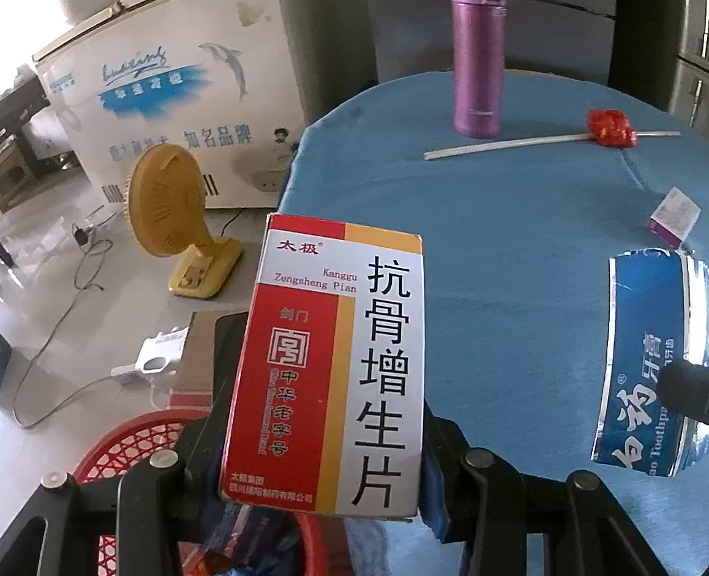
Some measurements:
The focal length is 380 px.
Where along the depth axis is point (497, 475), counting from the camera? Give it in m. I'd say 0.070 m.
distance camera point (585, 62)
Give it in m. Roughly 0.619 m from the viewpoint.
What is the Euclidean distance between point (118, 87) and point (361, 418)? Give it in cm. Roughly 133.6 cm in a straight line.
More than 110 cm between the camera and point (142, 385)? No.
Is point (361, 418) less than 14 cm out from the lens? Yes.
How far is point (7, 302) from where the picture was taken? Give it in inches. I'd estimate 47.4 in.
